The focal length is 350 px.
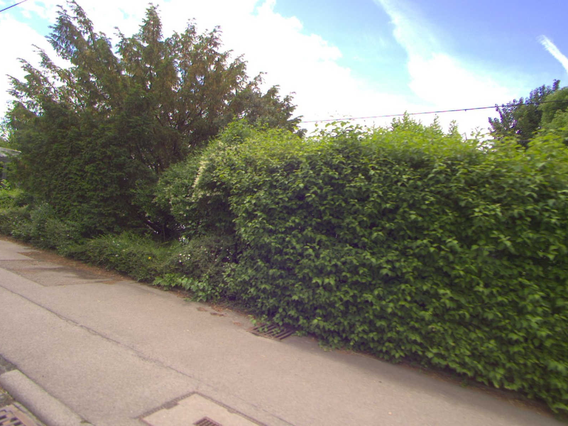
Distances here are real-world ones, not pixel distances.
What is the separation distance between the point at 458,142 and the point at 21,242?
402 inches

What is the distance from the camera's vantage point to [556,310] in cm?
322

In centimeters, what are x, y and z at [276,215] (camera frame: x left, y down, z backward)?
(10, 3, -468)

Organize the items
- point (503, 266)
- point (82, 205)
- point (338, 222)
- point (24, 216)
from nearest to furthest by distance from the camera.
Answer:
point (503, 266) → point (338, 222) → point (82, 205) → point (24, 216)

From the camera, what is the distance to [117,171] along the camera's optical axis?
24.5ft

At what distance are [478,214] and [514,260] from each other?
546mm

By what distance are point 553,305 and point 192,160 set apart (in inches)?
252

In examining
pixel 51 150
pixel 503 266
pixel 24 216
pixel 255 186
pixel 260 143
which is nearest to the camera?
pixel 503 266

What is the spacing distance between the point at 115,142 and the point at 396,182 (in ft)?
19.8

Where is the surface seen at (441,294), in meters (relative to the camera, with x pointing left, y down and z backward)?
(-1.69, 0.85, -3.72)

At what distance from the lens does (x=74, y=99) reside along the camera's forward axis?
33.2ft

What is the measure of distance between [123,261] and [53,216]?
8.74 ft

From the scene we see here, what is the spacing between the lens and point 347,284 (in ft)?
14.3

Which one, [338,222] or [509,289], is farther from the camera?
[338,222]

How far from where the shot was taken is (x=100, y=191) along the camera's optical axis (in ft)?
24.8

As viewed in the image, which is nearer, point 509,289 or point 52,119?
point 509,289

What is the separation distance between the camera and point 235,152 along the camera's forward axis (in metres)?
5.76

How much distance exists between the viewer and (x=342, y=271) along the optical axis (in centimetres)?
424

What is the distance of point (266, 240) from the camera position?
463 cm

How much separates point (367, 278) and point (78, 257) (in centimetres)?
651

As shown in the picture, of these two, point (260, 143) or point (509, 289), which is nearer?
point (509, 289)

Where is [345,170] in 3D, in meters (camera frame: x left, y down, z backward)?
(-0.75, -0.50, -4.24)

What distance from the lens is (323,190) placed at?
14.1 feet
